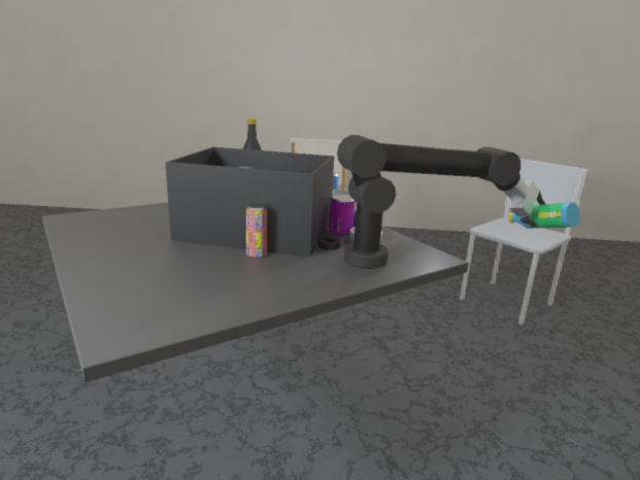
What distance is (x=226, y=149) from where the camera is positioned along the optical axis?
1441 millimetres

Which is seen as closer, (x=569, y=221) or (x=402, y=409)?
(x=569, y=221)

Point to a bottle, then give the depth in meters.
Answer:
[551, 215], 1.252 meters

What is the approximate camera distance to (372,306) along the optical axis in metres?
2.69

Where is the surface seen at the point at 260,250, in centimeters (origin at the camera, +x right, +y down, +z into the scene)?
(-15.4, 2.8, 115.3)

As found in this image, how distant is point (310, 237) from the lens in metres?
1.17

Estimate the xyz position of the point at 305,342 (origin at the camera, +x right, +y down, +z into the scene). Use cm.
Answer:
(-7.5, 52.3, 229.4)

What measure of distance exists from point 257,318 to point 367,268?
1.181 ft

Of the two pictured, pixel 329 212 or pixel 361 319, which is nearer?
pixel 329 212

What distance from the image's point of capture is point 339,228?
134.7 centimetres

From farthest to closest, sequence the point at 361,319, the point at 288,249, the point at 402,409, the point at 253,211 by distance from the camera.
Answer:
1. the point at 361,319
2. the point at 402,409
3. the point at 288,249
4. the point at 253,211

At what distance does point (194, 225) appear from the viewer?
4.011ft

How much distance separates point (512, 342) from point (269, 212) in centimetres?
178.4

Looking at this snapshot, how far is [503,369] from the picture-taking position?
7.088ft

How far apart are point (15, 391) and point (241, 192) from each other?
57.77 inches

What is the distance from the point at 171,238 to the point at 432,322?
1.73 m

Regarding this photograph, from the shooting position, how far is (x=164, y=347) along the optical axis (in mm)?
775

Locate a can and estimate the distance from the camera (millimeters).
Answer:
[257,231], 1132 millimeters

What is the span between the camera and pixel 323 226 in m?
1.32
